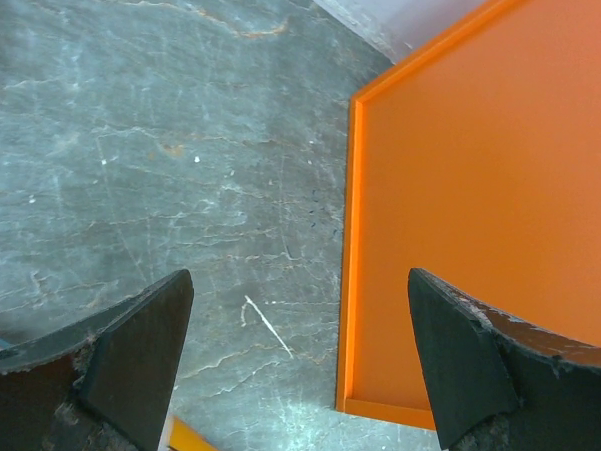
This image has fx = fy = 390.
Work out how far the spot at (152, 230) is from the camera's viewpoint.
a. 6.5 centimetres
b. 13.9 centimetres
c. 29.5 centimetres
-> c
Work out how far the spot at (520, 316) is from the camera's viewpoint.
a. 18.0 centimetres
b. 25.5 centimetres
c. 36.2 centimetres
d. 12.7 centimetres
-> b
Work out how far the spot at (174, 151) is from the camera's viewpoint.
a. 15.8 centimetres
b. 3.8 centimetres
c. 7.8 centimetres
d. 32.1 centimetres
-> d
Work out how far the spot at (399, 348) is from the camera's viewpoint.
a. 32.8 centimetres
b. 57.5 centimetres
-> a
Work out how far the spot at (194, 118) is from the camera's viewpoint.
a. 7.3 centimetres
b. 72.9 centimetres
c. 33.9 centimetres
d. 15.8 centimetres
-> c
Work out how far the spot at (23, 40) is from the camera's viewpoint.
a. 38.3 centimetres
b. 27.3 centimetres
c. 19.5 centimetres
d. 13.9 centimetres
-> b
